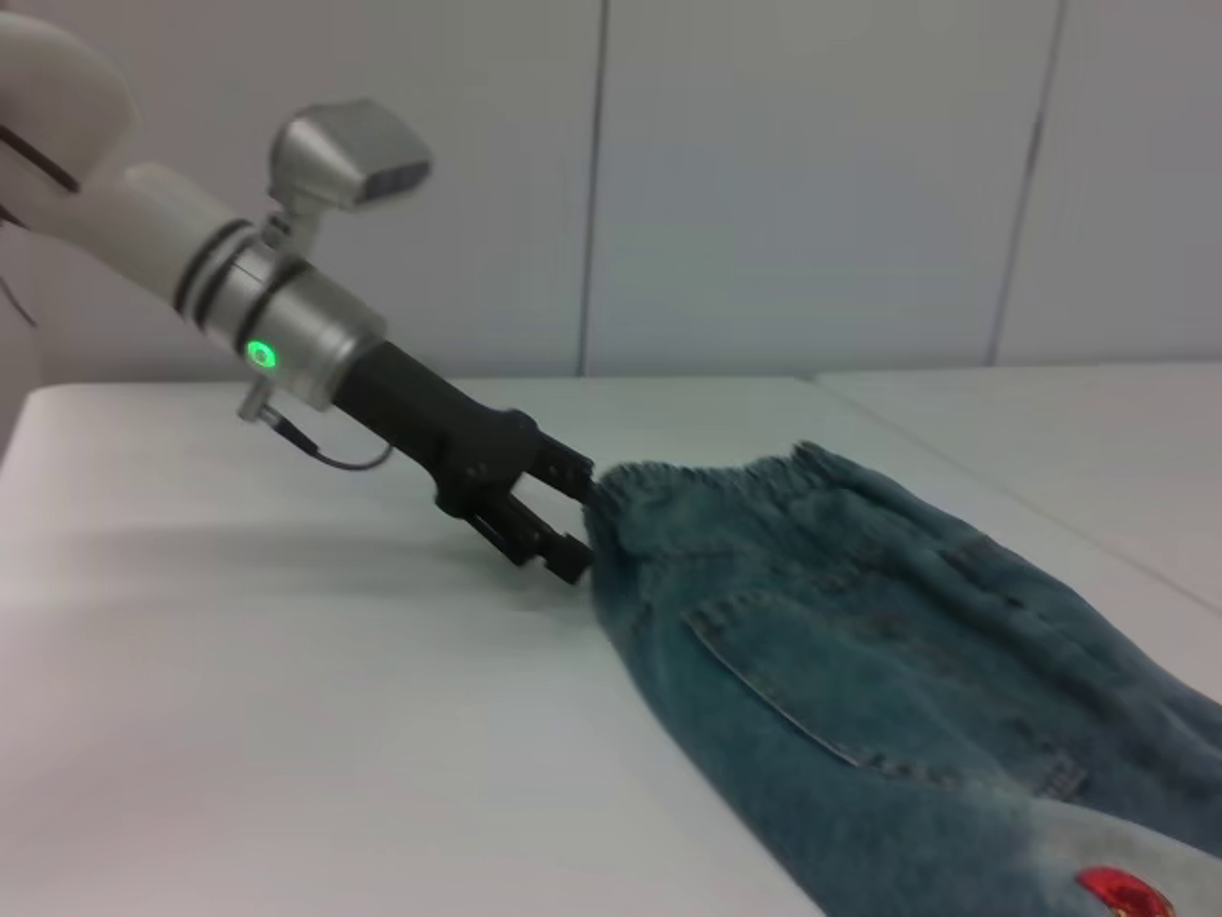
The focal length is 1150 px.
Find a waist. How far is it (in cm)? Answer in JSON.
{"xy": [766, 476], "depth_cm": 61.8}
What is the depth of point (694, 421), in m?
0.857
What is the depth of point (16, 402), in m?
0.846
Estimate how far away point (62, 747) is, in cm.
42.4
